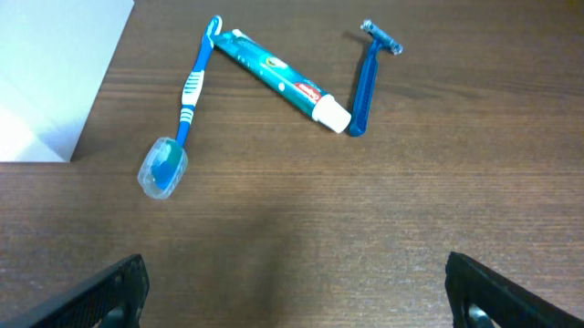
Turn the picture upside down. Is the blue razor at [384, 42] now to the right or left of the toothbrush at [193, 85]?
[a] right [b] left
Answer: [b]
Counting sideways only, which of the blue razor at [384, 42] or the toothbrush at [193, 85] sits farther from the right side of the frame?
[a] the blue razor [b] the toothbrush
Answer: [b]
